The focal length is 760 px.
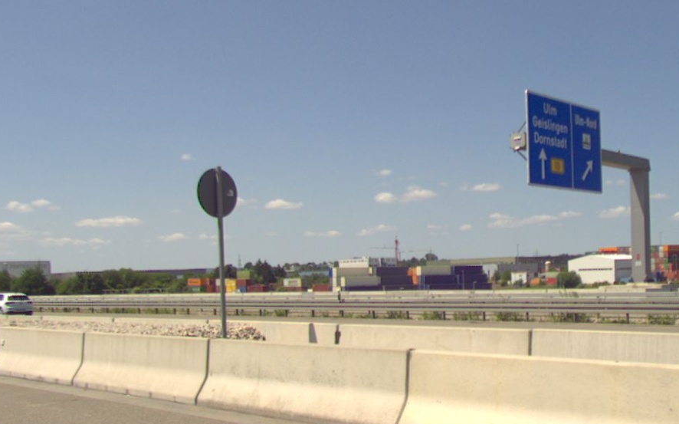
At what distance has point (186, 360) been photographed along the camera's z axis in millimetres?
10401

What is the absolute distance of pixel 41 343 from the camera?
1366cm

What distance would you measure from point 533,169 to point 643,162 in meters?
10.5

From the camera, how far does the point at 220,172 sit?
39.9 feet

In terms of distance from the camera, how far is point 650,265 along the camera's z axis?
1545 inches

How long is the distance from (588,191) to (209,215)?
26771 mm

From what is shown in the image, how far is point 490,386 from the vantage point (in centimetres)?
679

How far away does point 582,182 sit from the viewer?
114 feet

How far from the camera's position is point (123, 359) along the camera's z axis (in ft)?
38.1

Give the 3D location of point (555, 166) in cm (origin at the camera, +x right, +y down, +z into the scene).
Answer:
(953, -194, 3322)

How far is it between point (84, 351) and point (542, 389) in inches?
332

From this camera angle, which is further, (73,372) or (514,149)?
(514,149)

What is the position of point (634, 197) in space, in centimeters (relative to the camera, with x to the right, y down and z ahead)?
(1566, -81, 3956)

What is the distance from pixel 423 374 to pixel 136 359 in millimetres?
5509

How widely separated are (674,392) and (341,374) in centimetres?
368

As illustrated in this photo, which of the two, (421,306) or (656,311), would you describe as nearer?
(656,311)

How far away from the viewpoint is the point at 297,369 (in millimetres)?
8793

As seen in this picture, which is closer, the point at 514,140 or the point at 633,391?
the point at 633,391

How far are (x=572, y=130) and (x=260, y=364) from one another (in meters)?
28.2

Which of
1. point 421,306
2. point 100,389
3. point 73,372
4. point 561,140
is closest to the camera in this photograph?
point 100,389

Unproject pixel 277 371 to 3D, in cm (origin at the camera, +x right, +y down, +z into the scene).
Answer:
(-72, 184, 905)

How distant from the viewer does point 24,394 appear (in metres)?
11.7

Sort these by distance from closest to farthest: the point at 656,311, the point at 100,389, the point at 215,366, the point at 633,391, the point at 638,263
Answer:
the point at 633,391
the point at 215,366
the point at 100,389
the point at 656,311
the point at 638,263
